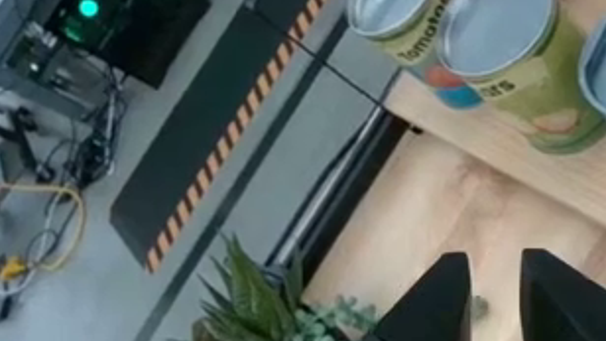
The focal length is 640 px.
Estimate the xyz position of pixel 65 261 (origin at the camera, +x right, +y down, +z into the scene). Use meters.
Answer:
(-0.955, 0.375, 2.874)

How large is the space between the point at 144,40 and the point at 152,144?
46.2cm

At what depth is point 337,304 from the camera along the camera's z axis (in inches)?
17.33

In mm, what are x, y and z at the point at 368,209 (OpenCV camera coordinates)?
(56, 32, 526)

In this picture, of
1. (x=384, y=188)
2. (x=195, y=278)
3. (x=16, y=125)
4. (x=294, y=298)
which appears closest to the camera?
(x=294, y=298)

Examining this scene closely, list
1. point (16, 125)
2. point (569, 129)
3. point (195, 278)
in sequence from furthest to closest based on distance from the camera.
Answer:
point (16, 125)
point (195, 278)
point (569, 129)

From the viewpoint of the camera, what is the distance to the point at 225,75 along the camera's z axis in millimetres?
2538

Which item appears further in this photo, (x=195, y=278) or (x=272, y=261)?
(x=195, y=278)

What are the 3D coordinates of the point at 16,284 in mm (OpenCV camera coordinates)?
(-1230, 503, 3097)

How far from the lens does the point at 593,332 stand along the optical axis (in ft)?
0.226

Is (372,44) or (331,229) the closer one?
(372,44)

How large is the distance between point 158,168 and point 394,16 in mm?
2309

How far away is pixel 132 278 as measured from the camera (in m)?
2.465

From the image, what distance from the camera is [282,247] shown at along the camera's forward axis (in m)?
0.557

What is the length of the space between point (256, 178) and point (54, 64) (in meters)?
1.299

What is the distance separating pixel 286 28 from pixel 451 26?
2.098 meters

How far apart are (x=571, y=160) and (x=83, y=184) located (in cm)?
291.1

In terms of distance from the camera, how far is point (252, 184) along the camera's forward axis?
2176 millimetres

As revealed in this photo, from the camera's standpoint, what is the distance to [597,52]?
287mm

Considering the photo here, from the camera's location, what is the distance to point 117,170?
287.8 cm

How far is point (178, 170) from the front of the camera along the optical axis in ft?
8.195

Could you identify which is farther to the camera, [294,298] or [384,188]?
[384,188]

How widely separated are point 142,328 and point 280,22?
117.6 centimetres
